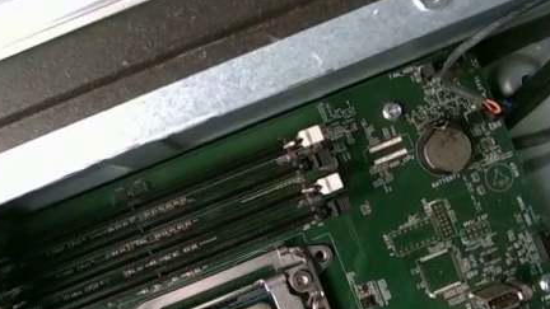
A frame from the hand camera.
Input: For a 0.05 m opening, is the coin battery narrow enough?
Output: yes
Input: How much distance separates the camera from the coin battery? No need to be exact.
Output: 0.21 m
